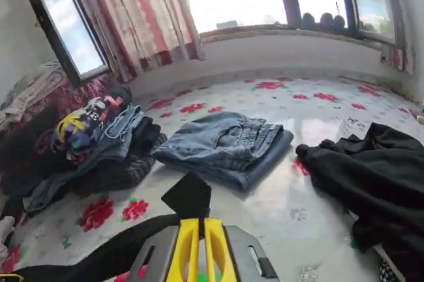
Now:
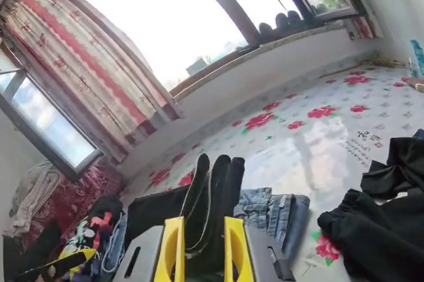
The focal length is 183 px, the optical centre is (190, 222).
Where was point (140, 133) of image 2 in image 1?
[155, 60]
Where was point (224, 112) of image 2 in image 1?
[241, 70]
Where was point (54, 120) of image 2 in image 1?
[75, 28]
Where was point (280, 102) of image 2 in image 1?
[293, 79]
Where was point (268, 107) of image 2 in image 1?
[282, 79]
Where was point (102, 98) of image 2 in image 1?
[133, 18]
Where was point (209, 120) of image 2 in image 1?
[224, 72]
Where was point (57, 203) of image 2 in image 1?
[53, 103]
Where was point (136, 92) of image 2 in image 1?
[167, 23]
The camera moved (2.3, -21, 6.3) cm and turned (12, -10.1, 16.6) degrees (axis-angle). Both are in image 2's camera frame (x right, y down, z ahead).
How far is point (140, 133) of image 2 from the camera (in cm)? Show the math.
Match in image 1: (155, 60)
Lens distortion: too large to triangulate
Estimated depth: about 138.0 cm
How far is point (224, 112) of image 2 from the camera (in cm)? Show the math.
Match in image 1: (241, 70)
Lens distortion: too large to triangulate
Estimated depth: about 124.9 cm
